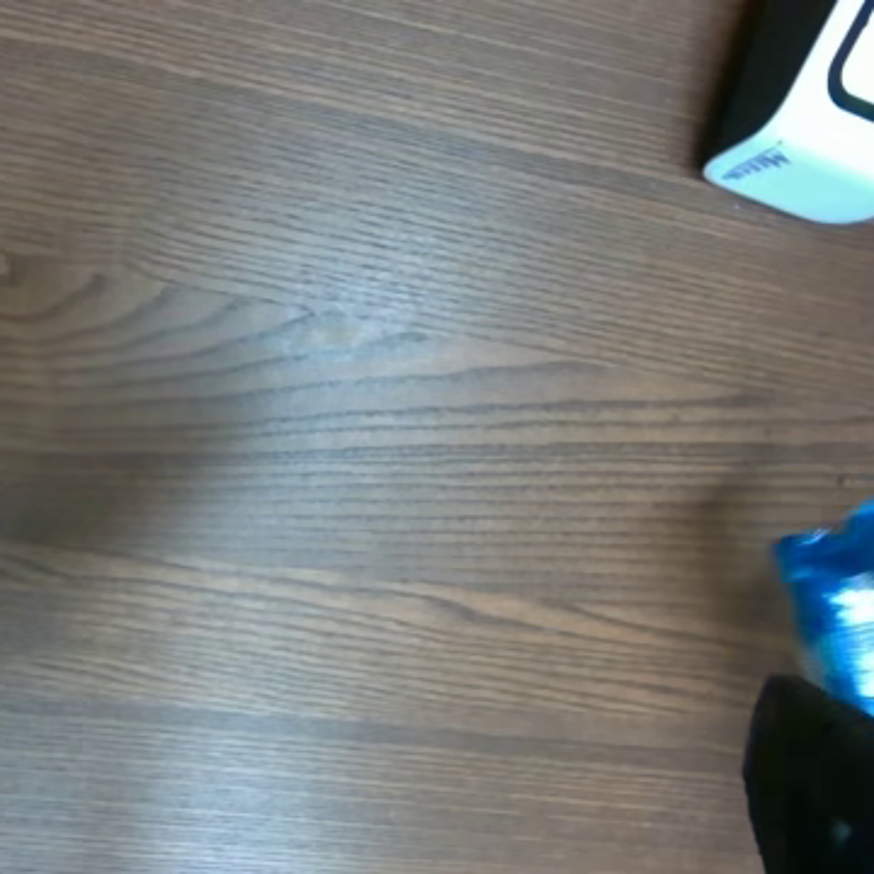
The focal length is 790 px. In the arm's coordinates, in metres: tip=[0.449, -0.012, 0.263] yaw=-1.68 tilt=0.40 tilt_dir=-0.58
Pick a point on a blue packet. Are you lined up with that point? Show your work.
Blue packet: at (853, 571)
Where the gripper would land: (204, 453)
Error right in the picture ≈ 0.268 m
Error up in the picture ≈ -0.043 m
Picture right, in the arm's axes = (cos(yaw), sin(yaw)) = (cos(-1.68), sin(-1.68)) = (-0.109, -0.994)
Picture up, in the arm's axes = (-sin(yaw), cos(yaw)) = (0.994, -0.109)
Move = error right × picture right + error up × picture up = 0.268 × (-0.109, -0.994) + (-0.043) × (0.994, -0.109) = (-0.072, -0.262) m
Target = tip + move = (0.449, -0.012) + (-0.072, -0.262) = (0.377, -0.274) m
Length of the move = √((-0.072)² + (-0.262)²) = 0.272 m
Lined up (within 0.02 m)? 0.272 ≥ 0.02, so no
